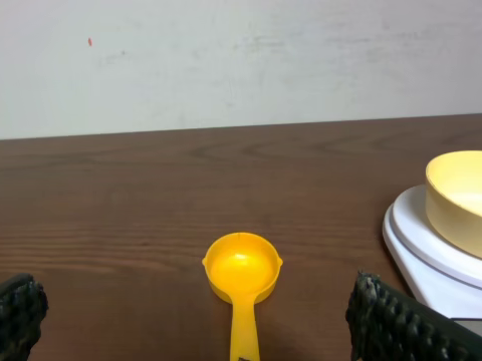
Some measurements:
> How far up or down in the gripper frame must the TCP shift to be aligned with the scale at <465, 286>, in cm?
Go 11.3 cm down.
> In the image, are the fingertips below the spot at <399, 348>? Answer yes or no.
No.
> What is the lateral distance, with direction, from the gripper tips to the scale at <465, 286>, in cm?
Roughly 20.9 cm right for the scale at <465, 286>.
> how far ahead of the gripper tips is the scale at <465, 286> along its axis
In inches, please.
The scale at <465, 286>: 4.7 in.
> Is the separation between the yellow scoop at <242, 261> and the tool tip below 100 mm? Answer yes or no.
No
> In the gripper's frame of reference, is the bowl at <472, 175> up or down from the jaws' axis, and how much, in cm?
The gripper should go 5.7 cm down.
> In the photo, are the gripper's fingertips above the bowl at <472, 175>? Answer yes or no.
No.
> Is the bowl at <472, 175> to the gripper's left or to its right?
Right, that's it.
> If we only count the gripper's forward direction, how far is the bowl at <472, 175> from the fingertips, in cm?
20.4 cm in the pointing direction.
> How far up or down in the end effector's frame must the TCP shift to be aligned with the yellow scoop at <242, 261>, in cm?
Move the gripper 13.3 cm down.
